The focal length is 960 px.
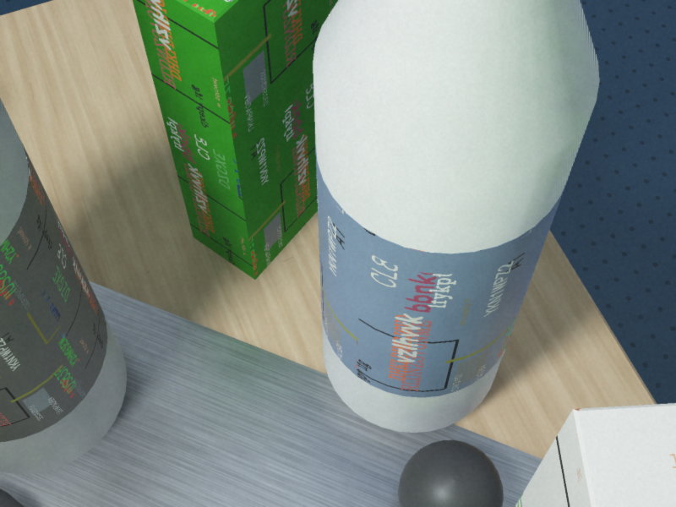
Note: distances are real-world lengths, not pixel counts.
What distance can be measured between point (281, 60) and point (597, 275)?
0.847 metres

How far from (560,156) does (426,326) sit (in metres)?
0.086

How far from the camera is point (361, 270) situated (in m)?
0.296

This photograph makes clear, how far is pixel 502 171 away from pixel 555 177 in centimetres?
2.5

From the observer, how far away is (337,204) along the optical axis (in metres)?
0.278

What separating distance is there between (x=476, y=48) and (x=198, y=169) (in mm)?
189

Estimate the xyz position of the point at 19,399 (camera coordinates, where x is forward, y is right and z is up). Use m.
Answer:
(0.331, -0.109, -0.050)

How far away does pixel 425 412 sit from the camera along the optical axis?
1.246ft

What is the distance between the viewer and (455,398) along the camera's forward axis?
0.373m

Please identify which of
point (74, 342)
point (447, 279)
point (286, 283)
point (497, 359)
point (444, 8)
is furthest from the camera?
point (286, 283)

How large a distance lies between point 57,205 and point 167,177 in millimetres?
54

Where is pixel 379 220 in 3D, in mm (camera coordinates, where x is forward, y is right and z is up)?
(265, 11, 9)

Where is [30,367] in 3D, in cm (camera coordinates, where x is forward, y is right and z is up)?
(32.1, -10.2, -3.8)

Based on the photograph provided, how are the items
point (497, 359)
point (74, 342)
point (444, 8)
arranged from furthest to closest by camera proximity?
point (497, 359) → point (74, 342) → point (444, 8)

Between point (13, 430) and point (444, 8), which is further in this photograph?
point (13, 430)

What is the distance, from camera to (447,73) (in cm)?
22.1

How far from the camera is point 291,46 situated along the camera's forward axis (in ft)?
1.126

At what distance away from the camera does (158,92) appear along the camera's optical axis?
0.356m

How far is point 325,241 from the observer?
1.019 feet

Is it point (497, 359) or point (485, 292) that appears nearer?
point (485, 292)

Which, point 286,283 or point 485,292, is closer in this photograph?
point 485,292

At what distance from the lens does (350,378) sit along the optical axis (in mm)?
377

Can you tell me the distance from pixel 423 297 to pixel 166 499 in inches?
6.21
